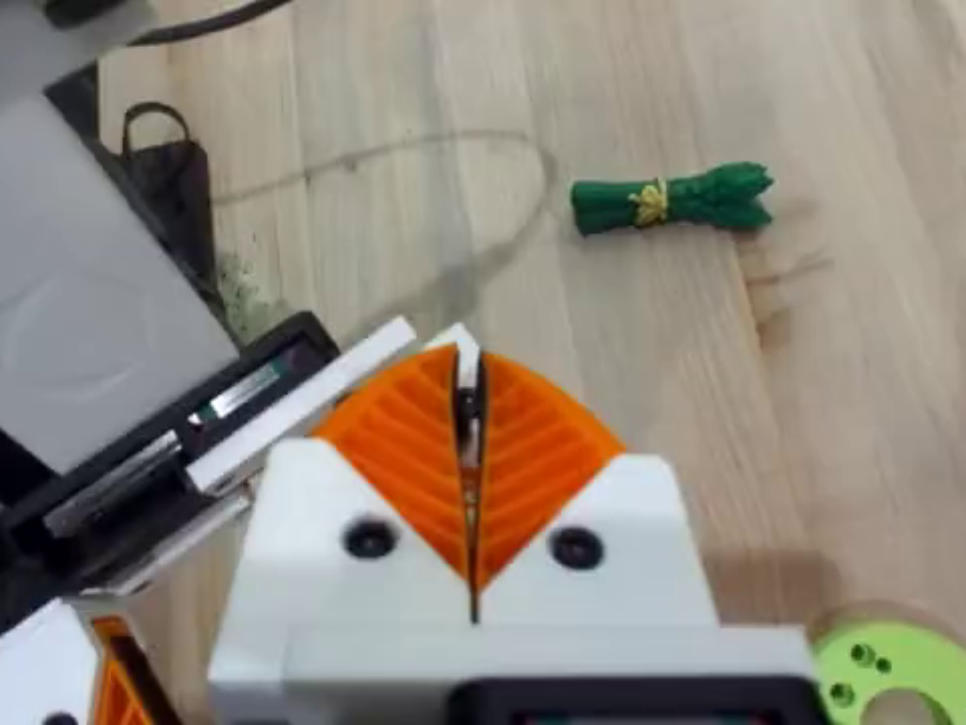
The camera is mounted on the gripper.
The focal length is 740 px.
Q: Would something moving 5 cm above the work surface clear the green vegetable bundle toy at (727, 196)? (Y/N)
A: Y
